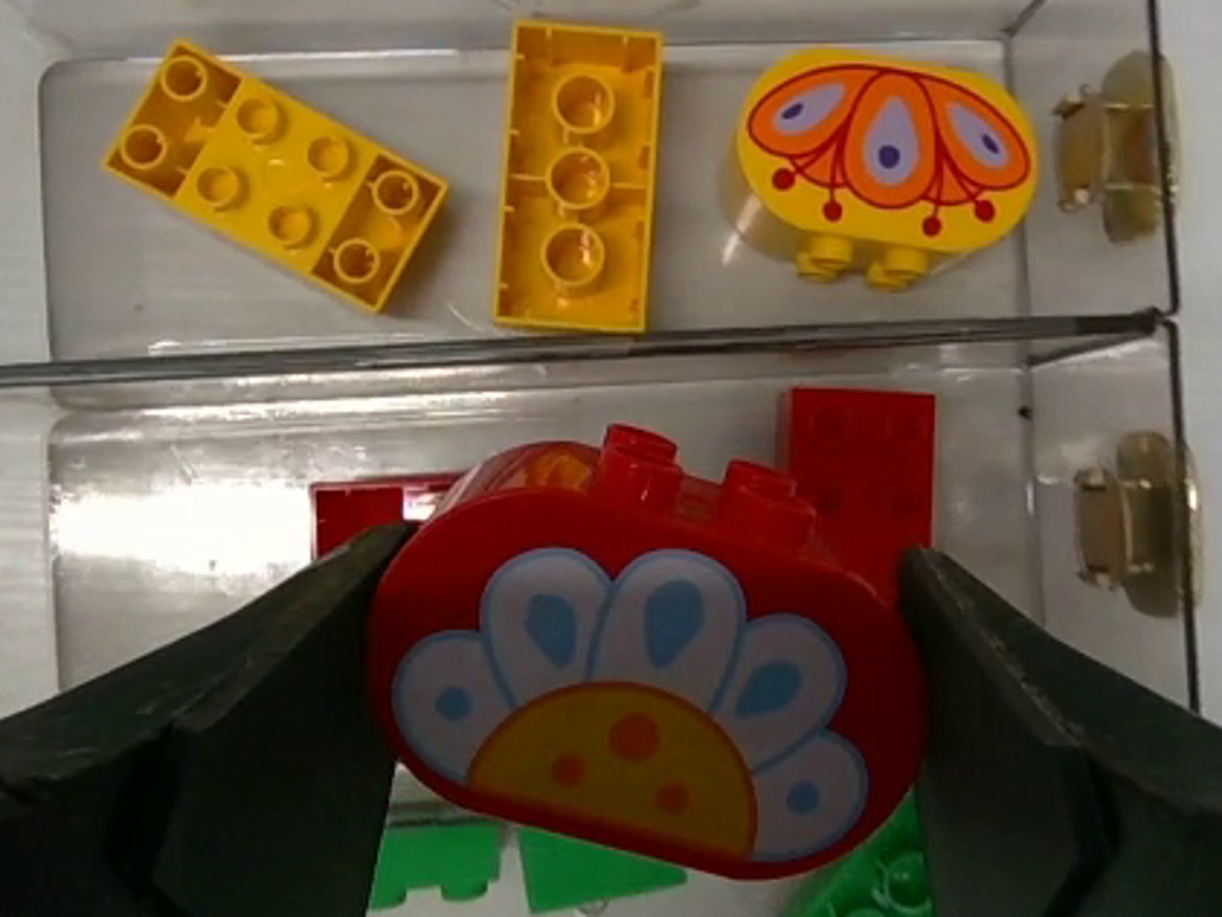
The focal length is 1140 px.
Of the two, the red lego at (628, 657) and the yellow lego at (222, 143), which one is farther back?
yellow lego
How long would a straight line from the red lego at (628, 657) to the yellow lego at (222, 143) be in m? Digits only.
0.164
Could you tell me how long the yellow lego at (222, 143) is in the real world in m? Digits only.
0.062
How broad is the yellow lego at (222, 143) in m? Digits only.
0.030
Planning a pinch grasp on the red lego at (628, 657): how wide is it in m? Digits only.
0.043
